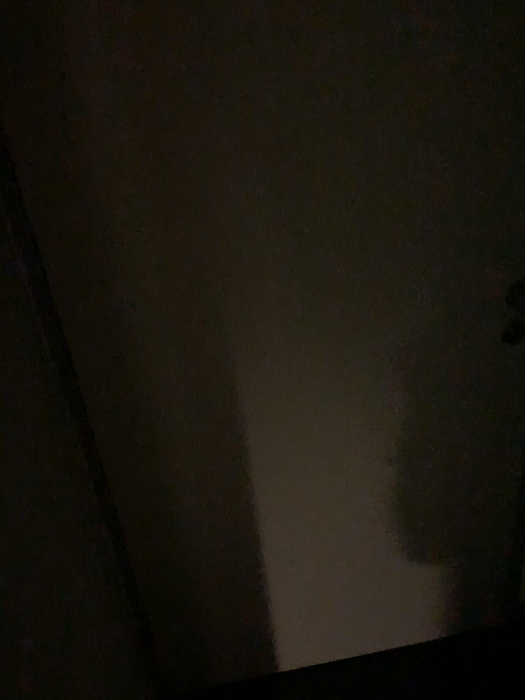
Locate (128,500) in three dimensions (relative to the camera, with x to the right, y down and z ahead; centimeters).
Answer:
(-28, 34, 125)

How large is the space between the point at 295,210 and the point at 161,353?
1.19ft

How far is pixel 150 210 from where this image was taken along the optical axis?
98cm

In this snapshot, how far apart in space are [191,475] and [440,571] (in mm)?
727

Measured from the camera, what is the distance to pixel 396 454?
129 centimetres

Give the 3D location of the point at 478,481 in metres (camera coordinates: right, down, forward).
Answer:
(0.51, 0.33, 1.37)

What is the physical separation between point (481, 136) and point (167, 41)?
0.55 meters

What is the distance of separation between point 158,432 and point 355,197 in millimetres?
596

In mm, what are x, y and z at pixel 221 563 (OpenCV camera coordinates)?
(-94, 519, 1369)

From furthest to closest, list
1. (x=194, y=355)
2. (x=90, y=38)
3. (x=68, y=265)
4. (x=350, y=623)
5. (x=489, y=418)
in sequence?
(x=350, y=623)
(x=489, y=418)
(x=194, y=355)
(x=68, y=265)
(x=90, y=38)

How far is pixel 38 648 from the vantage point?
2.66 ft

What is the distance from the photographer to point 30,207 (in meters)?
0.95

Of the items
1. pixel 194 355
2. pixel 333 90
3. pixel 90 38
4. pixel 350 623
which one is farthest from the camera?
pixel 350 623

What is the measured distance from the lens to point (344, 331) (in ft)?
3.71

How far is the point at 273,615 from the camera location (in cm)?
147

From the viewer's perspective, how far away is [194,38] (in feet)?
2.85

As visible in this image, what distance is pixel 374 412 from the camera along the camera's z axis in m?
1.23

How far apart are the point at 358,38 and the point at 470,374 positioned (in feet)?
2.23

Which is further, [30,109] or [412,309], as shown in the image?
[412,309]

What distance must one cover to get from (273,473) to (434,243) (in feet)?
1.92

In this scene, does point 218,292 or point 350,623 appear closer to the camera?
point 218,292

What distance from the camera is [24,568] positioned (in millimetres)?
798
